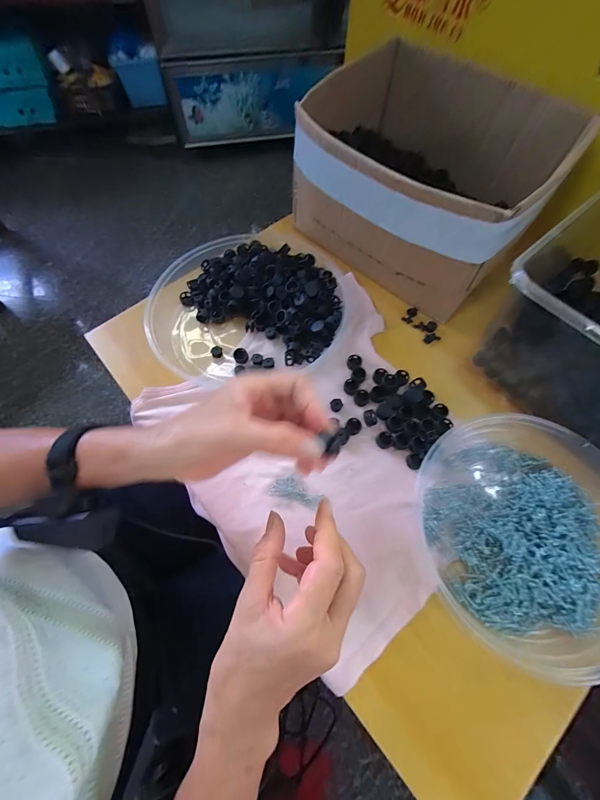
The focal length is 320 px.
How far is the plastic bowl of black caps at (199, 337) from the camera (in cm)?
39.6
